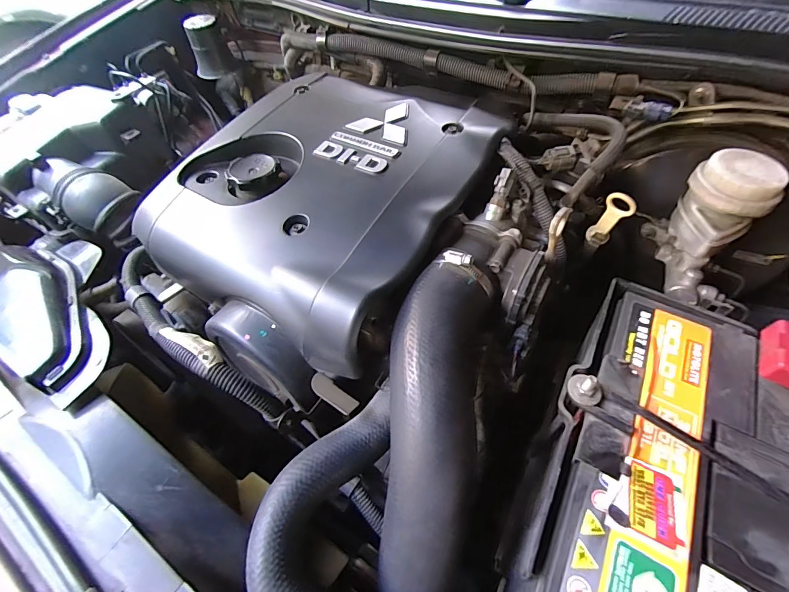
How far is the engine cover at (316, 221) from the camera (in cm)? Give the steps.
Edges: (481, 108), (318, 372)
Physical size ~ 40.0 cm
Size in the image = sqrt((481 - 318)**2 + (372 - 108)**2) = 310 px
Focal length ~ 380 px
Depth = focal length * physical size / size in the image = 380 * 40.0 / 310 = 49.0 cm
